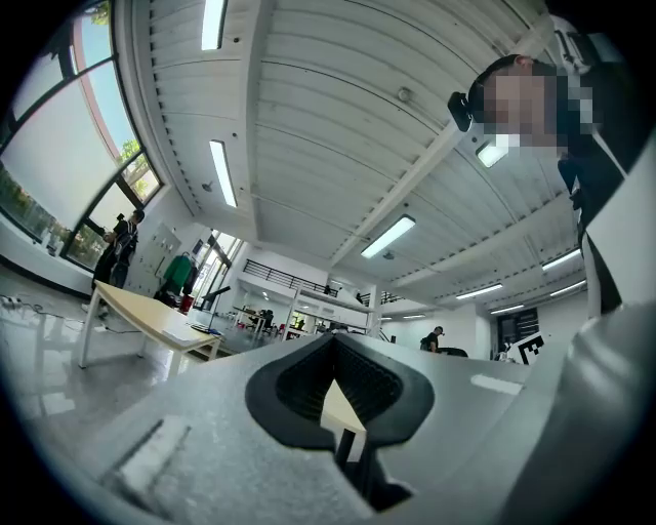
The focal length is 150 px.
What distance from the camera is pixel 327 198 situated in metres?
2.15

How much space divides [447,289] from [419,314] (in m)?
1.62

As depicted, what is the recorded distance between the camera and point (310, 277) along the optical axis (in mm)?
5045

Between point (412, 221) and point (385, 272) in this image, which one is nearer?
point (412, 221)

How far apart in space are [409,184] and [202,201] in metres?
4.00

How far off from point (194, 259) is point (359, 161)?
4573 mm

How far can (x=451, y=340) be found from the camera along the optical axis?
367.2cm

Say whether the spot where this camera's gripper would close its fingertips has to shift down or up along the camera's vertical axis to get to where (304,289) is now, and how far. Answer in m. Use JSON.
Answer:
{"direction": "down", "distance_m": 0.609}

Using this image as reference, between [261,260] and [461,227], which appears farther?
[261,260]

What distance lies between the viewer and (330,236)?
2.96 meters

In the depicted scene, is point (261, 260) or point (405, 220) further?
point (261, 260)

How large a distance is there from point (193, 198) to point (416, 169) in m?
4.25

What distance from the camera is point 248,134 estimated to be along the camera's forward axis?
1.32 metres

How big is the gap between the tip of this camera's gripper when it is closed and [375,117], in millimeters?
1706

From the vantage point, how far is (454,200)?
160.1 cm

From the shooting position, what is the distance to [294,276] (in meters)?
4.94

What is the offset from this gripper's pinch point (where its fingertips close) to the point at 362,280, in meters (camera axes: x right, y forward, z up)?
(0.806, 3.753, -0.565)

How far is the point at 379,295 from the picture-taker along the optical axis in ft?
12.55

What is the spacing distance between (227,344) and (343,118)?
407.1 cm

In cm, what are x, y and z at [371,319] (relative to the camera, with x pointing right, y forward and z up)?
(96.3, 340.2, -148.3)

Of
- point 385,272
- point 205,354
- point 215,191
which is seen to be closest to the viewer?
point 205,354

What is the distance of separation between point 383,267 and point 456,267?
62.75 inches

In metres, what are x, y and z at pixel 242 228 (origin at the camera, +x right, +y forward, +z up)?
(-2.069, 3.319, 0.661)

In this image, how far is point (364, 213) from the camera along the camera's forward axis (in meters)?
2.24

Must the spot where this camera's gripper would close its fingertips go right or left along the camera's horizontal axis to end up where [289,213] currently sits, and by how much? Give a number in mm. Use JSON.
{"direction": "left", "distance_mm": 731}

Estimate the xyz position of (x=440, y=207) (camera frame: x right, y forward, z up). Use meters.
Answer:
(1.468, 1.765, 0.651)

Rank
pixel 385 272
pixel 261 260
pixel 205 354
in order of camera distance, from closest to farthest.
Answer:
pixel 205 354 < pixel 385 272 < pixel 261 260
